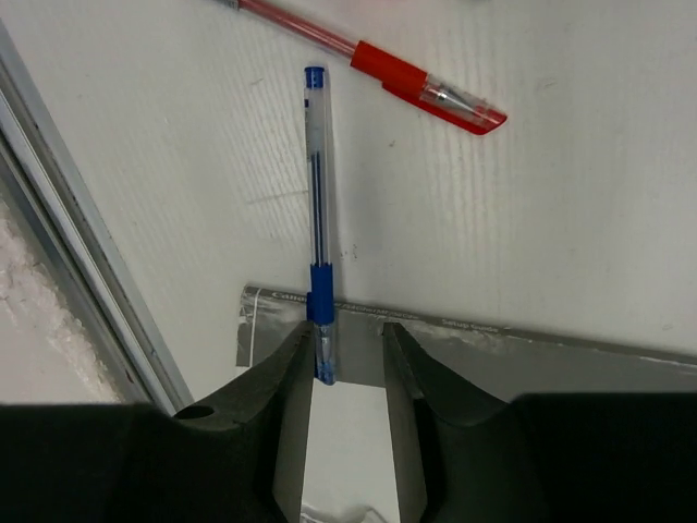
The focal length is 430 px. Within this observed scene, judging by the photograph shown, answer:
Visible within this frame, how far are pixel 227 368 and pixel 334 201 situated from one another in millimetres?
117

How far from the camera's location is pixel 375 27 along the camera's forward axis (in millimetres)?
165

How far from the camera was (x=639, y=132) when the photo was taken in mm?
179

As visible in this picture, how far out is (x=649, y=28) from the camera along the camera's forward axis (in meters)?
0.162

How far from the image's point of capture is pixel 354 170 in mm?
191

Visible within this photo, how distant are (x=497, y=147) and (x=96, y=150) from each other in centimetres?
17.8

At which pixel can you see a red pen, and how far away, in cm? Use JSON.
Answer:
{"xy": [403, 71], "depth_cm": 16.7}

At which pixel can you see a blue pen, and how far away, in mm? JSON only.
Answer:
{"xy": [316, 196], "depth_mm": 195}

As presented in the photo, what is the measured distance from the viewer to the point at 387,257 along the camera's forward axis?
20.9 cm

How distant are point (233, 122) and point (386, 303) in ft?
0.367

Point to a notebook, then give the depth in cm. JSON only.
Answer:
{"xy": [523, 349], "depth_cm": 22.4}

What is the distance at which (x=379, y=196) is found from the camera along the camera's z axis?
19.6cm

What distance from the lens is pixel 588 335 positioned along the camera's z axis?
0.736 ft

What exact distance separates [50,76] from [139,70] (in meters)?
0.039

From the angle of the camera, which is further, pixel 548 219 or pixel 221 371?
pixel 221 371

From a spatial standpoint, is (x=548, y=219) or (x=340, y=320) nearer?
(x=548, y=219)

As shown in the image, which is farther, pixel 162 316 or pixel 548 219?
pixel 162 316

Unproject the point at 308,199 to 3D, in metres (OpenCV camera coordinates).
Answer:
(-0.021, -0.030, 0.198)

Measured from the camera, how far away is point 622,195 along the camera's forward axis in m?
0.191

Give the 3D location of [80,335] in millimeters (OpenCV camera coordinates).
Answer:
(-150, 39, 232)
